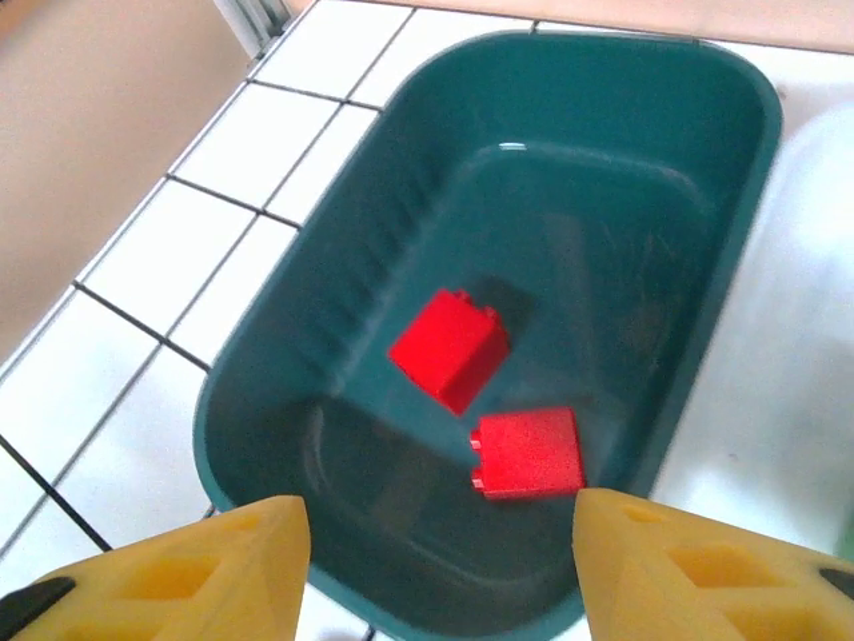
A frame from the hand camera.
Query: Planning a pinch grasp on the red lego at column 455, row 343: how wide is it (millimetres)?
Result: Just about 43 millimetres.
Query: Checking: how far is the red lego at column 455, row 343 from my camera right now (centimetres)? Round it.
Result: 22 centimetres, roughly.
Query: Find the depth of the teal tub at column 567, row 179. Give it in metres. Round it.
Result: 0.28 metres.
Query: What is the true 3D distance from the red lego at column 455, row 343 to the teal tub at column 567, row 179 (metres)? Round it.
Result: Roughly 0.12 metres in a straight line.
